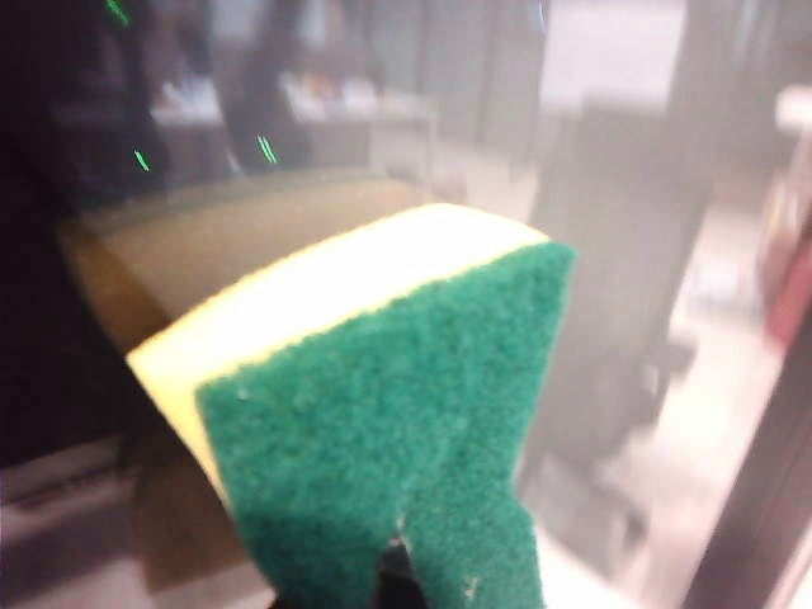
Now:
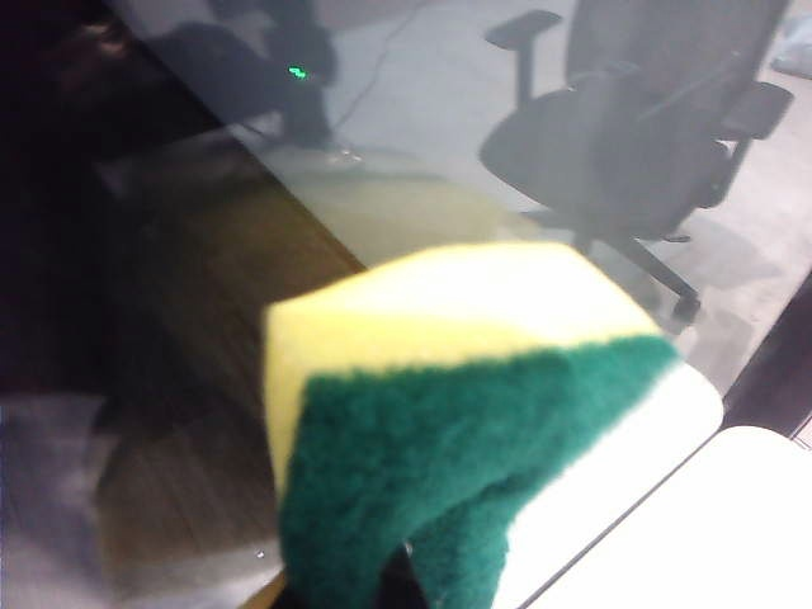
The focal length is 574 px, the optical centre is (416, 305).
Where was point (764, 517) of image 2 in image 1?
out of view
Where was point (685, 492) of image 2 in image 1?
out of view
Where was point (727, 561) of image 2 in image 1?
out of view
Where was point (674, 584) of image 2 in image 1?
out of view
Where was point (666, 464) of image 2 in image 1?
out of view
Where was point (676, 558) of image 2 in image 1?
out of view
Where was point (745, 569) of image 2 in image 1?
out of view
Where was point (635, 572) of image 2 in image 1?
out of view
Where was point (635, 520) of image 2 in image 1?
out of view
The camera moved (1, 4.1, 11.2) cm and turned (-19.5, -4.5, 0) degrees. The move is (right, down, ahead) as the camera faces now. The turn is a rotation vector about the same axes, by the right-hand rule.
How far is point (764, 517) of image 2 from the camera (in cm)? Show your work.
In image 1: out of view, so can't triangulate
Estimated depth ≈ 46.6 cm
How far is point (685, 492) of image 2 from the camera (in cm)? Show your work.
In image 1: out of view, so can't triangulate
Estimated depth ≈ 48.0 cm
